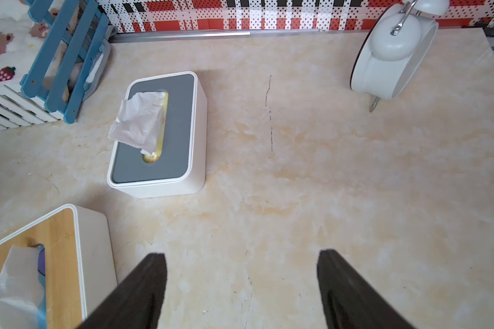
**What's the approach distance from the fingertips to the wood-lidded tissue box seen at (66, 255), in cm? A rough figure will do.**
12 centimeters

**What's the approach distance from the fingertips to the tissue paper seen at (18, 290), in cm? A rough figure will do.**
8 centimeters

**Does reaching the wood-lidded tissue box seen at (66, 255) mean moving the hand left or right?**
Left

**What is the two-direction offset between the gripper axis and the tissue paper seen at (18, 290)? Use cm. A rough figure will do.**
Left 24 centimeters, down 15 centimeters

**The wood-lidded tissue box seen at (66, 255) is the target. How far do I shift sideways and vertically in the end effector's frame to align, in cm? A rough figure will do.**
Left 21 centimeters, down 15 centimeters

